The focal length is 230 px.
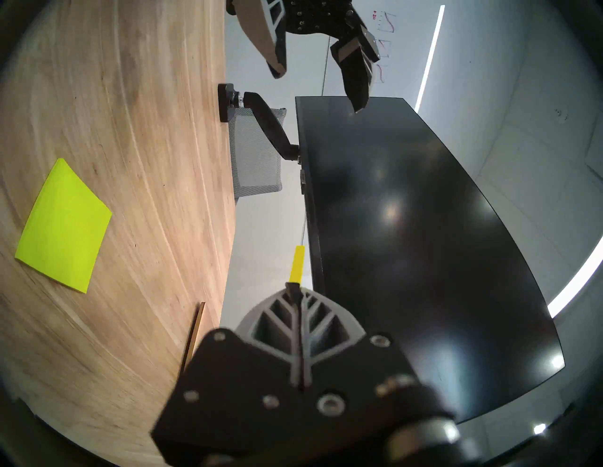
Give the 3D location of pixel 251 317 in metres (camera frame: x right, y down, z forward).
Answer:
(-0.018, 0.035, 0.088)

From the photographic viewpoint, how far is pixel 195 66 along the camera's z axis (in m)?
0.38

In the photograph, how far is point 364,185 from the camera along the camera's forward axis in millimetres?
426

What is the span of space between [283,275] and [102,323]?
9.656 feet

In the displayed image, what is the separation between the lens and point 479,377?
8.55 inches

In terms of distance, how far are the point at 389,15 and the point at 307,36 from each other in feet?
2.01

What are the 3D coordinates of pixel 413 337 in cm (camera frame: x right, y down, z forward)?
(13.7, 13.0, 25.4)

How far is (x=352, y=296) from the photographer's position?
11.35 inches

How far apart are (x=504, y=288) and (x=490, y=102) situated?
236.8cm

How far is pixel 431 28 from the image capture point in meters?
1.37

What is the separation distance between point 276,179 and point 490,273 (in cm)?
112.5

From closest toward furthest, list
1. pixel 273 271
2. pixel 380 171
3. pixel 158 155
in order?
pixel 158 155, pixel 380 171, pixel 273 271

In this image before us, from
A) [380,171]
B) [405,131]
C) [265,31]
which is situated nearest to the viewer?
[265,31]

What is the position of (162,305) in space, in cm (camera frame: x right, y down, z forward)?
(-19.4, 11.1, 30.8)

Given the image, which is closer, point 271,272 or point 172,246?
point 172,246

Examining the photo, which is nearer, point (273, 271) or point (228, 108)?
point (228, 108)

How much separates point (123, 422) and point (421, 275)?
403 mm

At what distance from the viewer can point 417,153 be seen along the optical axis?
0.50 metres

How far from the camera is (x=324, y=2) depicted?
0.17 metres

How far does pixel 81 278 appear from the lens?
152mm

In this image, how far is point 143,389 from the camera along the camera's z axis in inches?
9.33

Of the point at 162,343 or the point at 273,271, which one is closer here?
the point at 162,343

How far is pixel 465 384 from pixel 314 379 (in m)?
0.28
